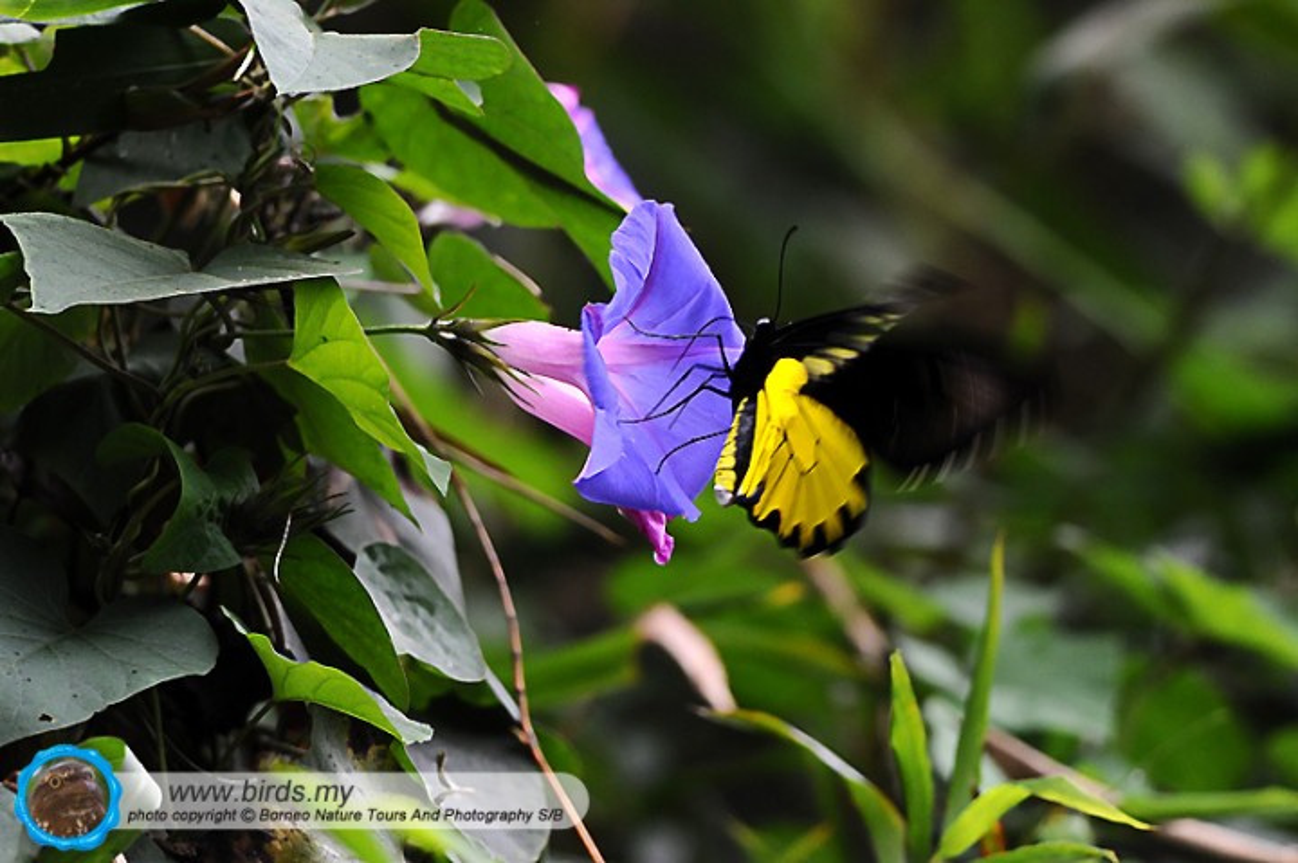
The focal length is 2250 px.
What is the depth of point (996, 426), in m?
0.510
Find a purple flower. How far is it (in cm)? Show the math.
Pixel: (639, 375)
Opposite edges: (642, 202), (657, 559)
Span in pixels = √((657 − 642)² + (559 − 202)²) = 357 px
True span ≈ 7.2 cm
Depth = focal length × true span ÷ span in pixels = 2250 × 7.2 ÷ 357 = 45.4 cm
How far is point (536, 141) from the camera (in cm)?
47.2
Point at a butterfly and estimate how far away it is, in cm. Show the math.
Pixel: (853, 417)
Opposite edges: (716, 471), (1008, 363)
Span in pixels = √((1008 − 716)² + (471 − 363)²) = 311 px
True span ≈ 7.0 cm
Depth = focal length × true span ÷ span in pixels = 2250 × 7.0 ÷ 311 = 50.6 cm
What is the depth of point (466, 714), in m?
0.485
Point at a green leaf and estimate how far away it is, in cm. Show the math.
Pixel: (976, 698)
Opposite edges: (947, 827), (1001, 535)
Span in pixels = √((1001 − 947)² + (827 − 535)²) = 297 px
True span ≈ 6.8 cm
Depth = focal length × true span ÷ span in pixels = 2250 × 6.8 ÷ 297 = 51.5 cm
